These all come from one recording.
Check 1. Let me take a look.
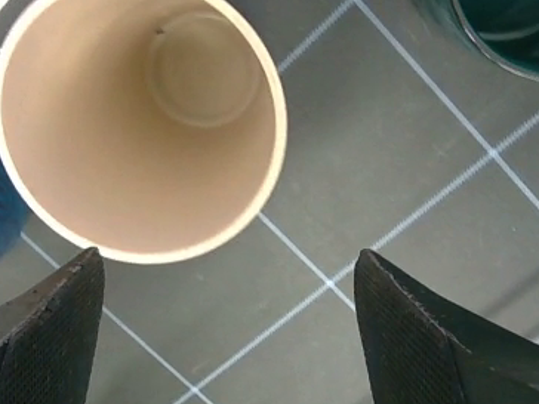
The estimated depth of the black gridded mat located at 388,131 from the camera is 291 mm.
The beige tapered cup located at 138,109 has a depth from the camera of 269 mm.
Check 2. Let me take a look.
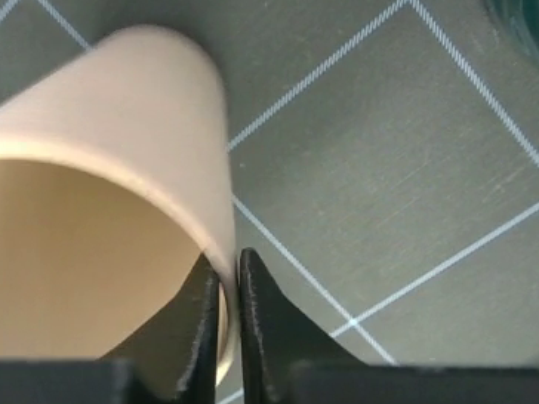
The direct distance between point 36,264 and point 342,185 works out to 129 mm.
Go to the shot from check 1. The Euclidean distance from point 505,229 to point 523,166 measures 34 mm.
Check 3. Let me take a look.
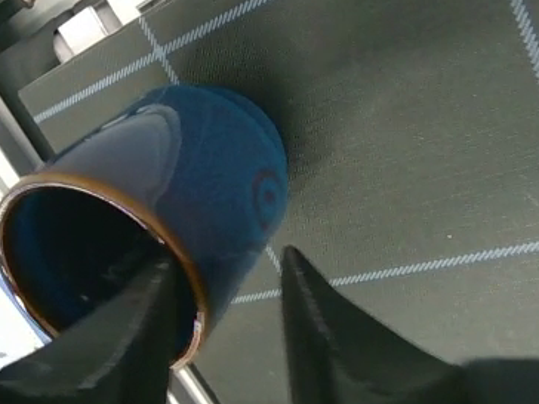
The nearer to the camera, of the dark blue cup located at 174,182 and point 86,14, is the dark blue cup located at 174,182.
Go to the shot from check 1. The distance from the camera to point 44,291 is 111 mm.
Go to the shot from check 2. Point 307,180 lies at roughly 251 mm from the camera.
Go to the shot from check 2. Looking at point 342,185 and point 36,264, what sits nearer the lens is point 36,264.
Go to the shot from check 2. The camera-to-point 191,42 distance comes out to 229 mm.
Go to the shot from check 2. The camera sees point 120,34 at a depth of 223 mm.
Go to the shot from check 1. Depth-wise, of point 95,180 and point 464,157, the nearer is point 95,180.
